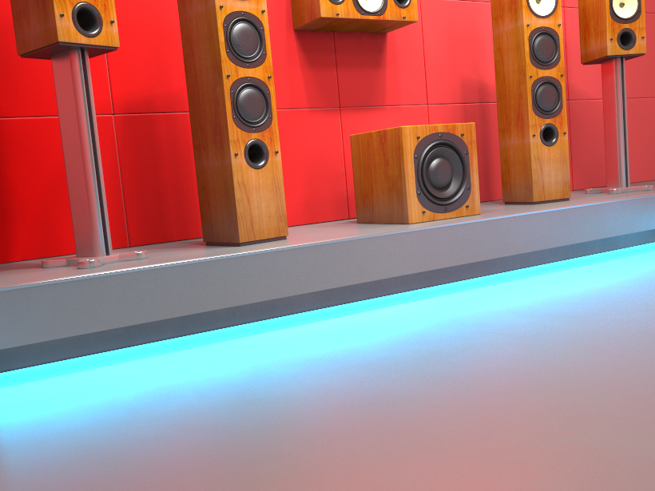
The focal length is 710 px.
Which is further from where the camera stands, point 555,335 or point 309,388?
point 555,335

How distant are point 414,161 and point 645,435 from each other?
5.32 ft

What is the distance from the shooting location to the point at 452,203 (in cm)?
272

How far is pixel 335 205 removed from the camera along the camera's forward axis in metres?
3.17

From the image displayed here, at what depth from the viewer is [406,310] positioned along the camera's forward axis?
7.54ft

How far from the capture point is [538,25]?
3.04m

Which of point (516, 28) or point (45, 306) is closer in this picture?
point (45, 306)

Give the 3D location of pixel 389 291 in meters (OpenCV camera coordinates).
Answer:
(0.23, 0.17, 2.61)

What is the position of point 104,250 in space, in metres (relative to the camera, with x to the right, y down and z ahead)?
(-0.68, 0.01, 2.14)

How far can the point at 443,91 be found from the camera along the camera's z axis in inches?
136

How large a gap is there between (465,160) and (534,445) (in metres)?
1.74

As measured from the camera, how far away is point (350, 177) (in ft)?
10.5

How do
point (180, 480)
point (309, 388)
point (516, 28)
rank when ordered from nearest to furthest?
point (180, 480)
point (309, 388)
point (516, 28)

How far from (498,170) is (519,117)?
0.58m

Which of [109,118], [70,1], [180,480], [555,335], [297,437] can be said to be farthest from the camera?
[109,118]

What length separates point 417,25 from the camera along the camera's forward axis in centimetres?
336

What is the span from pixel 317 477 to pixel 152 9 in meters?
2.16

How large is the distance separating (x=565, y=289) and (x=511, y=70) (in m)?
1.17

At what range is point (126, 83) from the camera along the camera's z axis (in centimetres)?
267

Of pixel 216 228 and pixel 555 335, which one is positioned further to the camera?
pixel 216 228

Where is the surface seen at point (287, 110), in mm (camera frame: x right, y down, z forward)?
(-171, -574, 3021)

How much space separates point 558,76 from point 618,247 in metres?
0.84

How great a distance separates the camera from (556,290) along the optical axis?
241 centimetres
